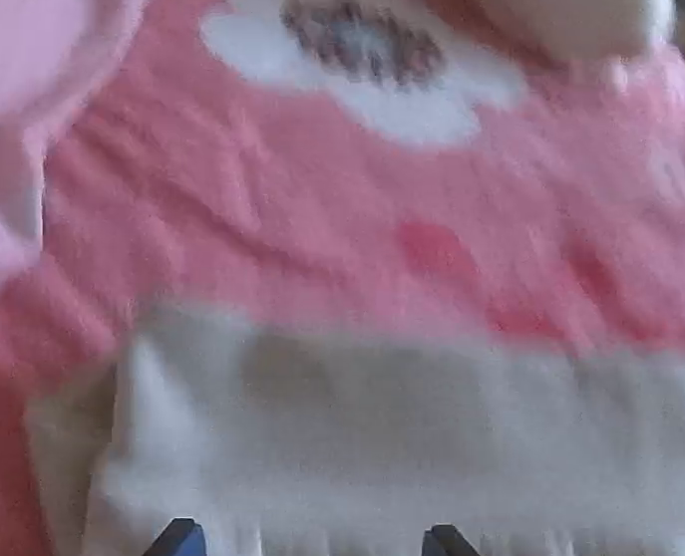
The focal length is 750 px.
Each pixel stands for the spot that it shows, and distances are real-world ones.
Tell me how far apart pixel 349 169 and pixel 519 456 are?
20.0cm

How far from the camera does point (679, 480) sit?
26.4 centimetres

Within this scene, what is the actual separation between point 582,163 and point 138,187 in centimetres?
30.7

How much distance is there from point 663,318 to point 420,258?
151 millimetres

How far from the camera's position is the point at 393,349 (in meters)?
0.27

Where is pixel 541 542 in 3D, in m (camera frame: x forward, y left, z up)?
(0.228, -0.066, -0.085)

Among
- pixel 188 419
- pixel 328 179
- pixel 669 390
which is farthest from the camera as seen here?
pixel 328 179

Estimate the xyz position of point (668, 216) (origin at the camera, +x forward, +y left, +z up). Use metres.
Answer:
(0.484, -0.225, 0.047)

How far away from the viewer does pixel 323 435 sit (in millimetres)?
246

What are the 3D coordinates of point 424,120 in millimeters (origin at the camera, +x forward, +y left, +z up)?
(469, -52, 101)

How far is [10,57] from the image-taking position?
0.32 meters

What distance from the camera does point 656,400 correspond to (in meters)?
0.29

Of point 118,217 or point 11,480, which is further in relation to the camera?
point 118,217

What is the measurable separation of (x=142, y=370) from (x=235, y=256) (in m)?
0.10

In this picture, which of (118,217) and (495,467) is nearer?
(495,467)

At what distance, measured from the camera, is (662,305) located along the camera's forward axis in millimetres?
410

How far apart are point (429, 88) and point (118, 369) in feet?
1.12

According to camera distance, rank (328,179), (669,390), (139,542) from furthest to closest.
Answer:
(328,179)
(669,390)
(139,542)

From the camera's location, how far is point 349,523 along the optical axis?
22.3cm

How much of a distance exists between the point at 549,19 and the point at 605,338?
32.2 centimetres

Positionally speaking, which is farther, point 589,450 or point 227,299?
point 227,299

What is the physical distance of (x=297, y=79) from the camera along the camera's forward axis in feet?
1.50

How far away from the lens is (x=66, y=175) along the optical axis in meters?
0.32
